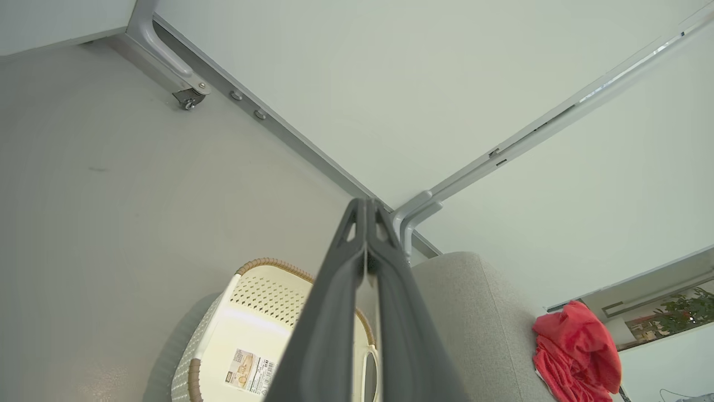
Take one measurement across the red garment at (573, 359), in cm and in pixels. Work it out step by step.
Physical size ≈ 13.7 cm
Edge pixels: (541, 375), (612, 340)
Size in pixels = √((612 − 541)² + (375 − 340)²) = 79 px
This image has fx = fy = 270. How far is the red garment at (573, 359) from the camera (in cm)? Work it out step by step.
Depth = focal length × physical size / size in pixels = 270 × 13.7 / 79 = 46.8 cm
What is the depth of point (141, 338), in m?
0.391
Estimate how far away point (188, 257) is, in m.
0.503
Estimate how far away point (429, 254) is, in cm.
116.5
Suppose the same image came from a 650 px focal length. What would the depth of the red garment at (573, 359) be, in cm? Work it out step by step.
Depth = focal length × physical size / size in pixels = 650 × 13.7 / 79 = 112.7 cm
